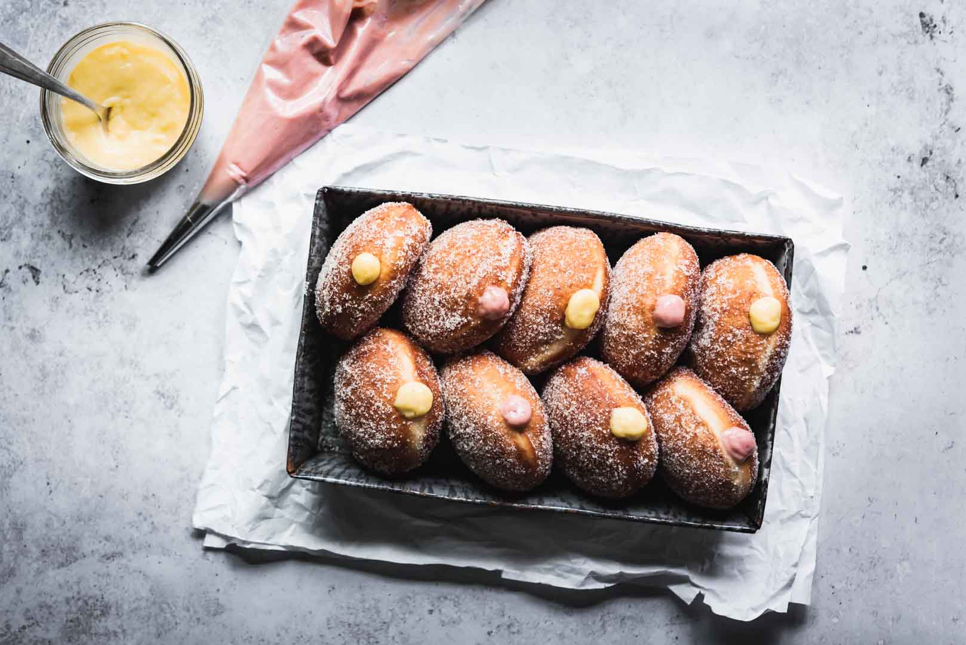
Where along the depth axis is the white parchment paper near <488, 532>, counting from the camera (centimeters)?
71.7 centimeters.

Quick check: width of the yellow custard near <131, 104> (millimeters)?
91 millimeters.

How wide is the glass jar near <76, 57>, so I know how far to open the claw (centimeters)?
11.2 centimeters.

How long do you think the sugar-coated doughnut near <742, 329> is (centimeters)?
9.8 centimeters.

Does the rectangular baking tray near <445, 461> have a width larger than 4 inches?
Yes.

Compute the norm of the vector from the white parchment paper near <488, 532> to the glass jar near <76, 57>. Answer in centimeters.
44.1 centimeters.

